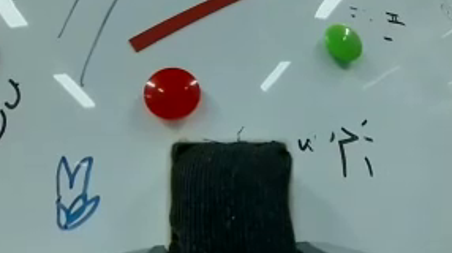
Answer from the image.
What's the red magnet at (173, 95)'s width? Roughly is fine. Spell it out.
Three centimetres
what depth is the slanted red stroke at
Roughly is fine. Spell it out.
Fifteen centimetres
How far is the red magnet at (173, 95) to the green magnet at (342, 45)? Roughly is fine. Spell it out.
Twelve centimetres
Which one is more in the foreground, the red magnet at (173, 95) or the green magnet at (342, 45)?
The red magnet
